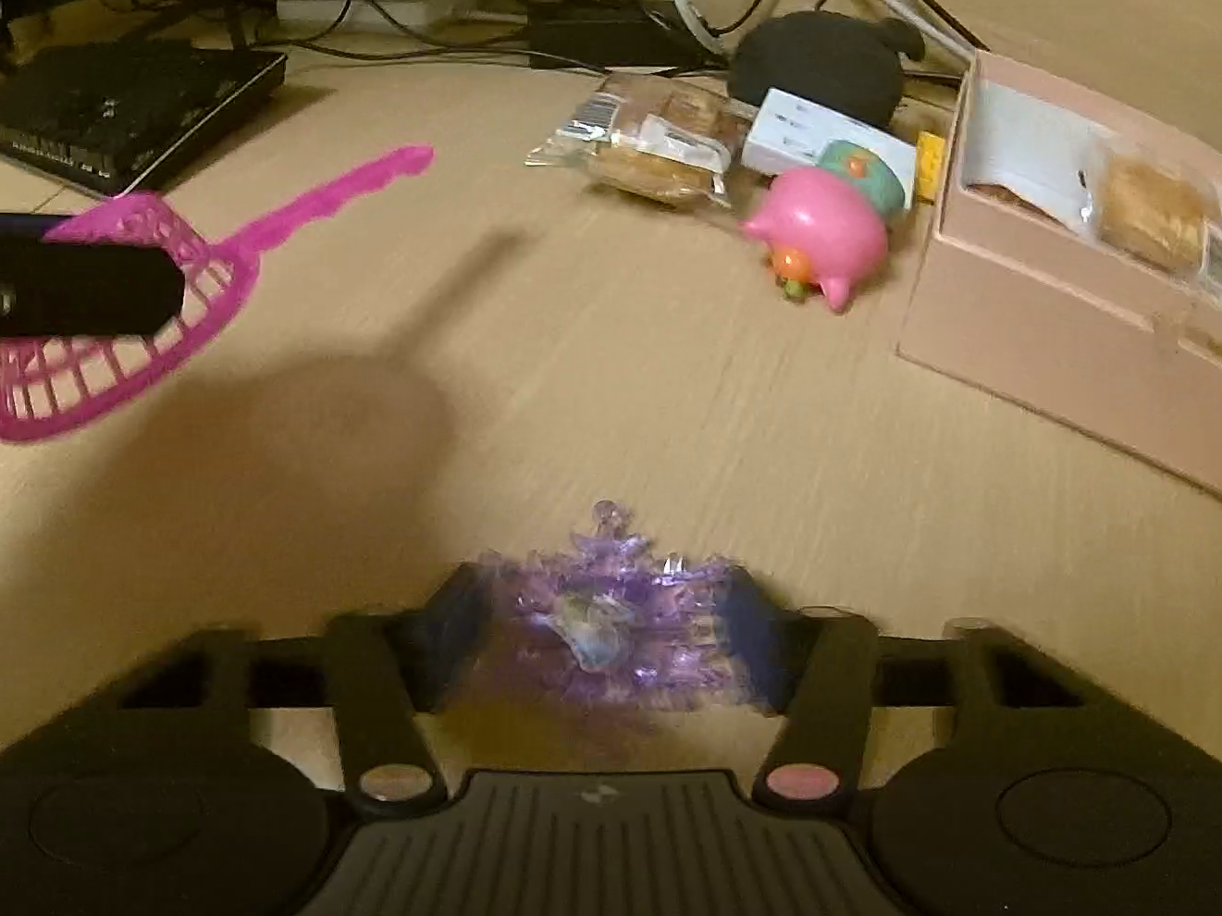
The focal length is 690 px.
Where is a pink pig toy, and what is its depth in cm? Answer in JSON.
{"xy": [823, 233], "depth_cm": 23.5}
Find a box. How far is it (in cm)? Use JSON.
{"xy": [1030, 312], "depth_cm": 18.7}
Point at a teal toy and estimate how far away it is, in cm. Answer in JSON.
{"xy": [849, 162], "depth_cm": 24.6}
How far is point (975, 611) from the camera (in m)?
0.17
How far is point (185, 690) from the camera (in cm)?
6.8
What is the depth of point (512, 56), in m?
0.41
